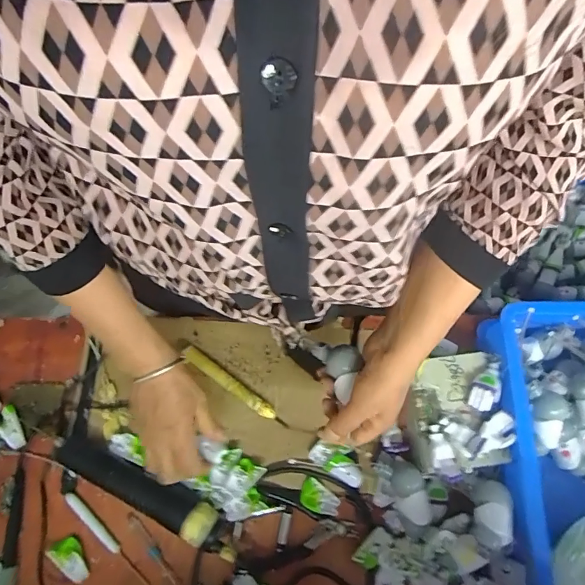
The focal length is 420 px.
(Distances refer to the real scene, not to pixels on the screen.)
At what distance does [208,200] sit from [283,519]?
41.6cm

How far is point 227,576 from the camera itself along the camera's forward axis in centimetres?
45.8

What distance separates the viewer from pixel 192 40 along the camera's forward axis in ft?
0.392

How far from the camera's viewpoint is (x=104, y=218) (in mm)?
256

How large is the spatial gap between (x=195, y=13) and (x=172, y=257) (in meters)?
0.166

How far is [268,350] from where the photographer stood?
0.528 m

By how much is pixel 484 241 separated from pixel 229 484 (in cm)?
36.1

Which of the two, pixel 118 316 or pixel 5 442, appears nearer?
pixel 118 316

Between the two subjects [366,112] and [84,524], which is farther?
[84,524]

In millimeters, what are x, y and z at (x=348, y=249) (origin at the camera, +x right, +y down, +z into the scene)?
(27, -20, 199)

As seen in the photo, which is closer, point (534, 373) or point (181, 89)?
point (181, 89)

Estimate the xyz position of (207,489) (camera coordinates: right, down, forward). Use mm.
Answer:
(-94, 217, 462)

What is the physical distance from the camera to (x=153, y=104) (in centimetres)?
13.0

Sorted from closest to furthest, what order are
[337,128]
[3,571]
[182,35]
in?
[182,35], [337,128], [3,571]

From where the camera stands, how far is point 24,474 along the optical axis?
0.473 metres

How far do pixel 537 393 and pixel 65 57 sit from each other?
515mm

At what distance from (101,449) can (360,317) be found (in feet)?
1.132

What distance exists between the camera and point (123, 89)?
0.125 metres

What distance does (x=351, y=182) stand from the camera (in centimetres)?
15.4

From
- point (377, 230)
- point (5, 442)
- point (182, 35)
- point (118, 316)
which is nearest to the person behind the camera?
point (182, 35)

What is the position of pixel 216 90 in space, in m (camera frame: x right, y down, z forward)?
(-0.024, -0.063, 0.131)

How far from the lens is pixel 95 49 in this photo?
0.379ft

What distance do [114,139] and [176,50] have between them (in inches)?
1.54
